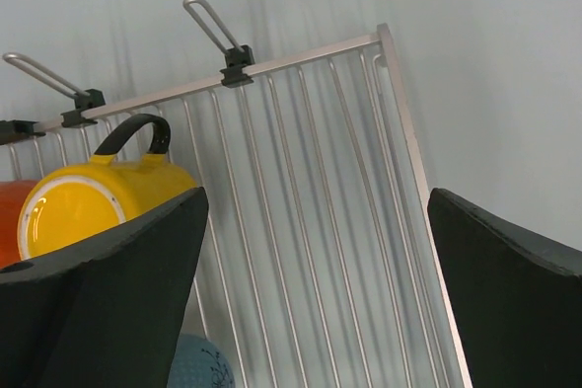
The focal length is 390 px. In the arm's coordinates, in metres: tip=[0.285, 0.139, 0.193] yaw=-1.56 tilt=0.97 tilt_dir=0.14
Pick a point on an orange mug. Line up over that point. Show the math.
Orange mug: at (14, 193)
Where the gripper would land: (360, 187)
Offset right in the image ≈ -0.252 m
Offset up in the image ≈ -0.001 m
Image right, in the arm's axes = (cos(yaw), sin(yaw)) = (cos(-1.56), sin(-1.56)) = (0.011, -1.000)
Image up, in the arm's axes = (-sin(yaw), cos(yaw)) = (1.000, 0.011)
Move = offset right × image right + offset up × image up = -0.252 × (0.011, -1.000) + (-0.001) × (1.000, 0.011) = (-0.004, 0.252) m
Target = tip + move = (0.285, 0.139) + (-0.004, 0.252) = (0.281, 0.391) m
Length of the move = √((-0.004)² + 0.252²) = 0.252 m
Lined up before the move (within 0.02 m)? 0.252 ≥ 0.02, so no
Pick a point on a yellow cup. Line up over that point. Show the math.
Yellow cup: at (80, 200)
Where the gripper would land: (360, 187)
Offset right in the image ≈ -0.149 m
Offset up in the image ≈ -0.004 m
Image right, in the arm's axes = (cos(yaw), sin(yaw)) = (cos(-1.56), sin(-1.56)) = (0.011, -1.000)
Image up, in the arm's axes = (-sin(yaw), cos(yaw)) = (1.000, 0.011)
Move = offset right × image right + offset up × image up = -0.149 × (0.011, -1.000) + (-0.004) × (1.000, 0.011) = (-0.006, 0.149) m
Target = tip + move = (0.285, 0.139) + (-0.006, 0.149) = (0.279, 0.288) m
Length of the move = √((-0.006)² + 0.149²) = 0.149 m
Lined up before the move (within 0.02 m)? 0.149 ≥ 0.02, so no
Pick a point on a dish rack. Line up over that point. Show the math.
Dish rack: at (319, 289)
Where the gripper would land: (360, 187)
Offset right in the image ≈ -0.036 m
Offset up in the image ≈ -0.085 m
Image right, in the arm's axes = (cos(yaw), sin(yaw)) = (cos(-1.56), sin(-1.56)) = (0.011, -1.000)
Image up, in the arm's axes = (-sin(yaw), cos(yaw)) = (1.000, 0.011)
Move = offset right × image right + offset up × image up = -0.036 × (0.011, -1.000) + (-0.085) × (1.000, 0.011) = (-0.085, 0.035) m
Target = tip + move = (0.285, 0.139) + (-0.085, 0.035) = (0.200, 0.174) m
Length of the move = √((-0.085)² + 0.035²) = 0.092 m
Lined up before the move (within 0.02 m)? 0.092 ≥ 0.02, so no
